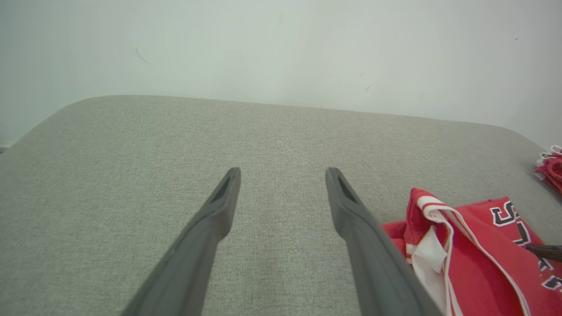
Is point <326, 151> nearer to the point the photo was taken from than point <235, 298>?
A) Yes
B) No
B)
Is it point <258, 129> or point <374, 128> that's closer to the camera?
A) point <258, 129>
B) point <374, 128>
A)
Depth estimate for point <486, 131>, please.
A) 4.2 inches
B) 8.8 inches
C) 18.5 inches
C)
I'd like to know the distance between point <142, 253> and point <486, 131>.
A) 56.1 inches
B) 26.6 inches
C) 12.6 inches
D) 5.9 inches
B)
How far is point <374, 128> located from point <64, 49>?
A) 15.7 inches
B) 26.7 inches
B)
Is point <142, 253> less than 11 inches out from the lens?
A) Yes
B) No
A)
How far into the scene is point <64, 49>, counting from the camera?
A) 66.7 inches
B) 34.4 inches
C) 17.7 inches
C)
